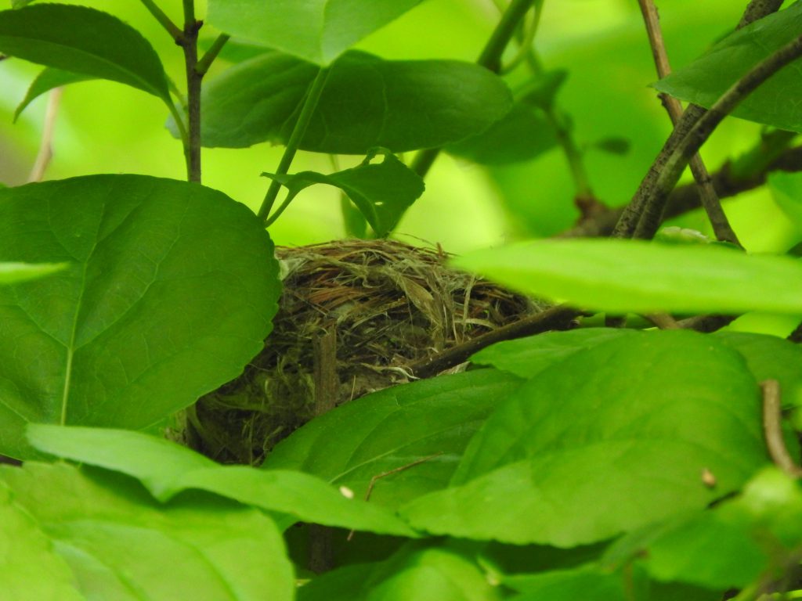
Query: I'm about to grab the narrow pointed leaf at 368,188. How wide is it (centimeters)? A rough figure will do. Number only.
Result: 2
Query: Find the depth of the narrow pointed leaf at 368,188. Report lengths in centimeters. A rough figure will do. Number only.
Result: 31
